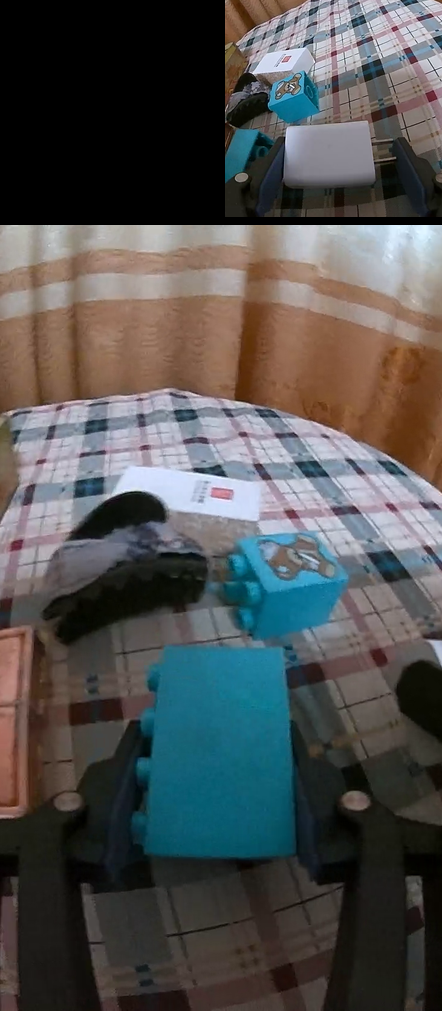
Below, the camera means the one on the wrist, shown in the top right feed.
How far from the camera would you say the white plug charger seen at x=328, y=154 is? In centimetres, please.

10.3 cm.

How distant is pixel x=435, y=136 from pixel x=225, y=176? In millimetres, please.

172 mm.

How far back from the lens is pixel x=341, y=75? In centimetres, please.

19.8 cm.

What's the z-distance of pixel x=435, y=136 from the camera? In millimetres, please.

114 mm.

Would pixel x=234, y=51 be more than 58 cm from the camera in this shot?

Nope.

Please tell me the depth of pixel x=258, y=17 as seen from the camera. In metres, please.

0.465 m.

